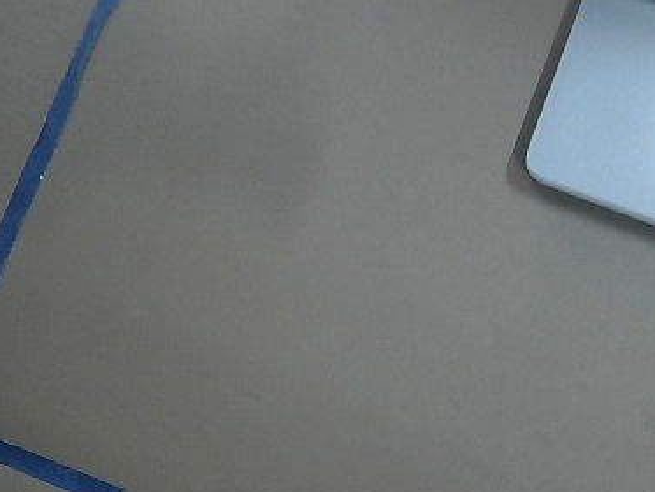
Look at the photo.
The depth of the point at [78, 11] is 0.372 m.
Measured from the camera, the point at [155, 151] is 0.366 m away.
Looking through the camera, the point at [496, 159] is about 0.361 m away.
Seen from the camera, the point at [227, 489] lies at a depth of 0.354 m.
The distance from the point at [260, 392] to the point at [227, 489] is 0.043 m.
